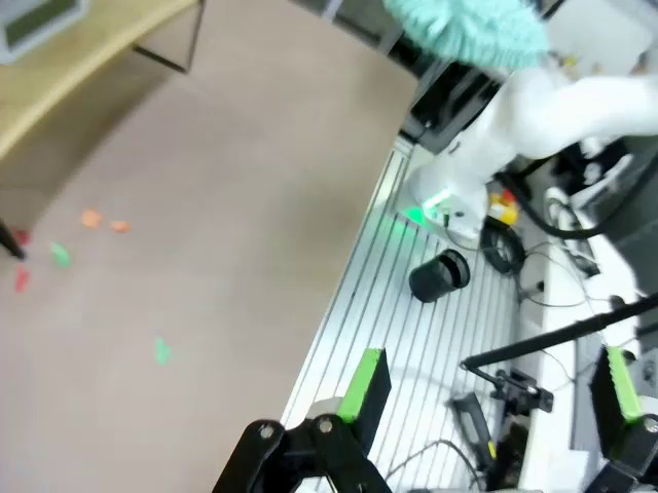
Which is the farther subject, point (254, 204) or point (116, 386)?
point (254, 204)

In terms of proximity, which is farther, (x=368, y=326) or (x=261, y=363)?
(x=368, y=326)

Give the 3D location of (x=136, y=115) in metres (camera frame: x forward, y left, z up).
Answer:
(0.456, 0.291, 0.219)

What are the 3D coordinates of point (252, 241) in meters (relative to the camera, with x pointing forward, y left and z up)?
(0.463, 0.107, 0.031)

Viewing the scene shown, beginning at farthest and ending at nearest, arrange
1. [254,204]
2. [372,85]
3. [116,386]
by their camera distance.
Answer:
[372,85] → [254,204] → [116,386]

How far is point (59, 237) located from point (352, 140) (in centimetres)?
46.1

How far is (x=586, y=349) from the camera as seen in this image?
0.862 meters

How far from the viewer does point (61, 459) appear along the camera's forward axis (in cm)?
27.0

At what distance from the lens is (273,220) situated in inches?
19.06

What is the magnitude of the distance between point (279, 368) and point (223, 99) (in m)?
0.402

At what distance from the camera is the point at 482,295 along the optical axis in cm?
77.6

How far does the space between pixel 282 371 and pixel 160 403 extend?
14.6cm

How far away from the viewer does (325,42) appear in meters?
0.650

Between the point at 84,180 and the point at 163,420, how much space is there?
31.8 cm

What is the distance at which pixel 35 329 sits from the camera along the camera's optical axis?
31.3 centimetres

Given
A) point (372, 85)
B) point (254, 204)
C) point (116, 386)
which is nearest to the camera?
point (116, 386)

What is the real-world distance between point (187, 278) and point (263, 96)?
1.037 ft

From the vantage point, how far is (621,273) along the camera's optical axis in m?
1.175

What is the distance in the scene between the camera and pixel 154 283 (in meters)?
0.403

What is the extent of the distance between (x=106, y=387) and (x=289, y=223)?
310mm

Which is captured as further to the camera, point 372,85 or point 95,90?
point 372,85

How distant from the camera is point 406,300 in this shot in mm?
651

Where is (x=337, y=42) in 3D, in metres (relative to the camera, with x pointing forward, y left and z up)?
(0.668, -0.002, 0.458)
